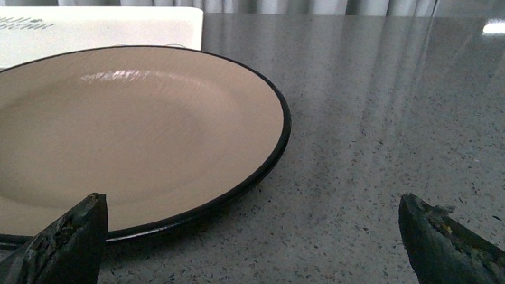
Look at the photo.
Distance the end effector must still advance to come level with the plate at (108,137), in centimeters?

approx. 14.1 cm

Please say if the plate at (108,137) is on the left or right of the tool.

left

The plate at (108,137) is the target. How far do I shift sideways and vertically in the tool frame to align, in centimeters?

8.5 cm left / 6.7 cm down

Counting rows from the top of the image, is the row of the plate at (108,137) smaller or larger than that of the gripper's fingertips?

smaller

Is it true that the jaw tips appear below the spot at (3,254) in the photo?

no

